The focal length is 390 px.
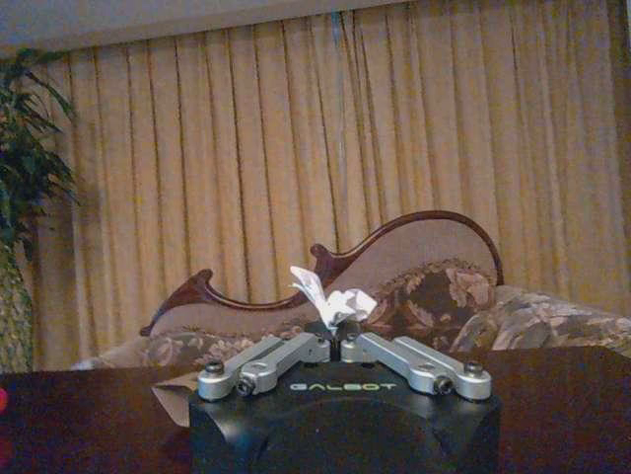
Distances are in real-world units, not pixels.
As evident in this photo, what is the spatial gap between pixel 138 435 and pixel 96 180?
2.433 metres

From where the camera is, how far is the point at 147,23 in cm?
214.3

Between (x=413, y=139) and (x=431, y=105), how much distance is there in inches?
8.93

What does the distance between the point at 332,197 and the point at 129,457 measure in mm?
1991

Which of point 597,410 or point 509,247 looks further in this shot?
point 509,247

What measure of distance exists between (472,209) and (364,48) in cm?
115.0

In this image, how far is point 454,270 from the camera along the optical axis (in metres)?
1.474

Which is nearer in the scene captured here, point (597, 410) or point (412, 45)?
point (597, 410)

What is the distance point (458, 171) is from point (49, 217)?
8.446 feet

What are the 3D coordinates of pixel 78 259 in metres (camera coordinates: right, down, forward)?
(-1.483, 0.128, 2.437)

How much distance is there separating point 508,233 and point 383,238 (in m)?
0.934

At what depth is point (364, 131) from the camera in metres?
2.279

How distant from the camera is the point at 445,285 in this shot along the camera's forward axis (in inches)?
57.25

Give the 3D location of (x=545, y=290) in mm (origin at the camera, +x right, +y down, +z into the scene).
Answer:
(1339, 296, 2192)

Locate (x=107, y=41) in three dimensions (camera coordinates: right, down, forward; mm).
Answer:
(-1241, -1202, 2333)

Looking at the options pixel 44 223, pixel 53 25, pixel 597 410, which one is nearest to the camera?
pixel 597 410

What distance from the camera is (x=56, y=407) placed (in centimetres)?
50.0

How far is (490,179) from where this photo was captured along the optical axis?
221.5 cm

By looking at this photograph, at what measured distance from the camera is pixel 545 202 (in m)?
2.190

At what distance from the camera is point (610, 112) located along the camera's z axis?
7.022 ft

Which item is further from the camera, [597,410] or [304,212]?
[304,212]

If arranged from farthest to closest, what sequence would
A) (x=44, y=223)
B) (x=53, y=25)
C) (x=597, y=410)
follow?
(x=44, y=223) > (x=53, y=25) > (x=597, y=410)

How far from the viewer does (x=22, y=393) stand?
557 millimetres
